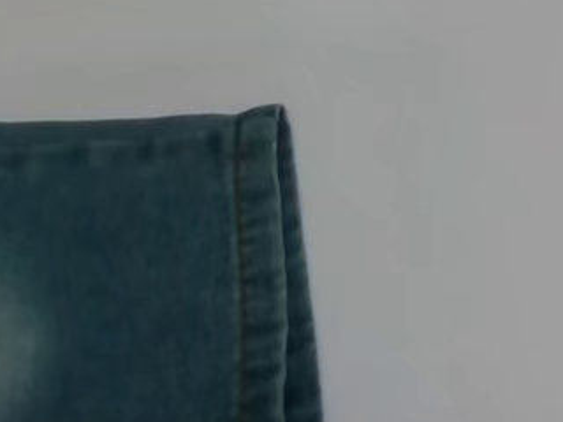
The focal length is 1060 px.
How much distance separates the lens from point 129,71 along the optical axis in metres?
0.45

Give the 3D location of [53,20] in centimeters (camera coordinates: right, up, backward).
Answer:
(-10.4, 8.7, -48.4)

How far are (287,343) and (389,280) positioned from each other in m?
0.04

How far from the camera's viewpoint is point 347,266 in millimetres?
376

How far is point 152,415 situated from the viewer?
1.144 ft

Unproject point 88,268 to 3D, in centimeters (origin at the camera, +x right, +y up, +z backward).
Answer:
(-7.0, -2.1, -38.7)

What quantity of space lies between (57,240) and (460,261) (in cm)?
14.8

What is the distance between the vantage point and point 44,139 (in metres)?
0.42

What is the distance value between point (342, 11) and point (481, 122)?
0.09 m

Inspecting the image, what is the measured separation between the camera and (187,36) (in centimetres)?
46.3

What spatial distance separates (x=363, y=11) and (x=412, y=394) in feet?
0.60

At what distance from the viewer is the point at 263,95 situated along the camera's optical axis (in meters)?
0.43

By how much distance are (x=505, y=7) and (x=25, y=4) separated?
8.59 inches

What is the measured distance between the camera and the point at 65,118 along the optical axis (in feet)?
1.45

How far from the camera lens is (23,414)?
0.36m

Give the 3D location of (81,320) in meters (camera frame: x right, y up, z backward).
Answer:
(-0.070, -0.039, -0.375)

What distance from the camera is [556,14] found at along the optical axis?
1.428ft
